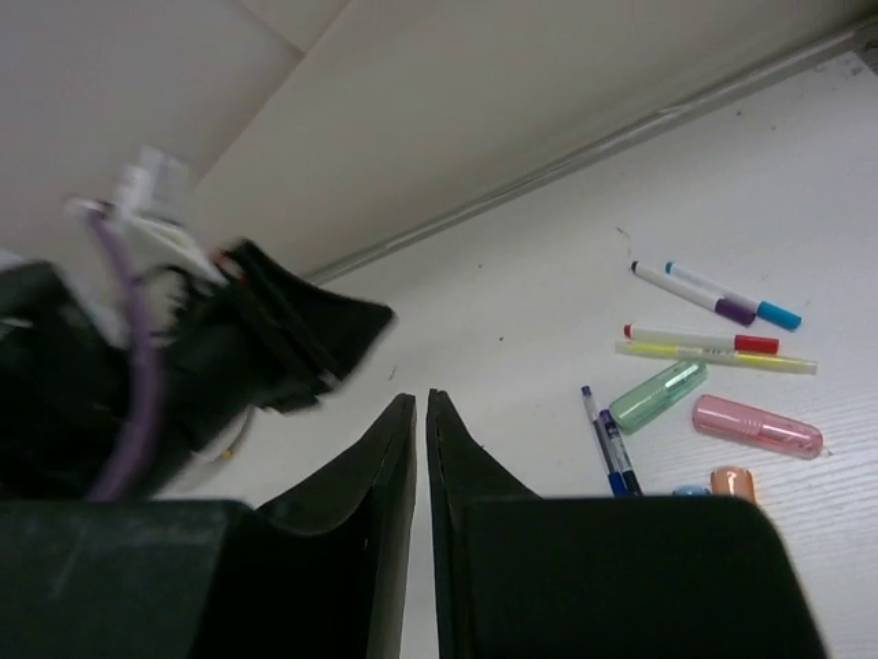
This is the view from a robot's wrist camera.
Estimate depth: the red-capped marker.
~42.9 cm
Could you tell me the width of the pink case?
~2.6 cm
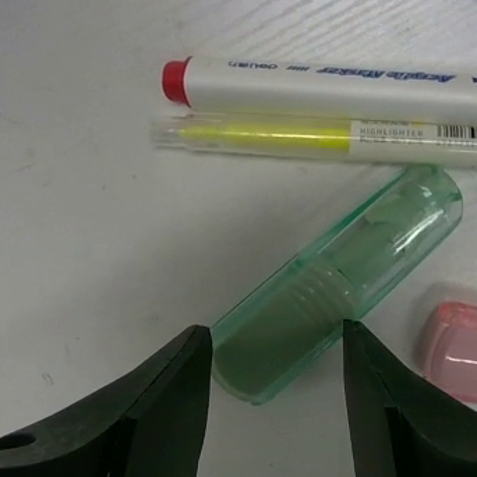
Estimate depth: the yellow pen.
~14.6 cm
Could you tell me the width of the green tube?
~2.4 cm
